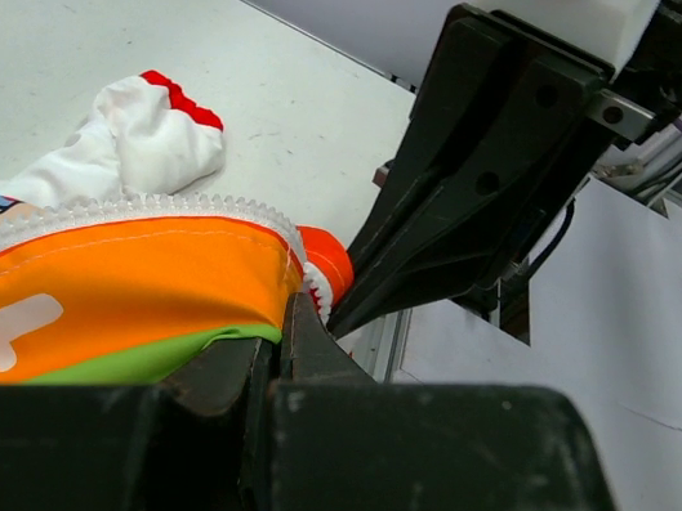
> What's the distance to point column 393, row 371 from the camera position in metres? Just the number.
0.384
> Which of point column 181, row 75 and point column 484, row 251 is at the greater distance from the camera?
point column 181, row 75
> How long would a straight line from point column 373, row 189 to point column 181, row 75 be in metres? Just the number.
0.225
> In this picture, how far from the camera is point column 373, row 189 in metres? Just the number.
0.513
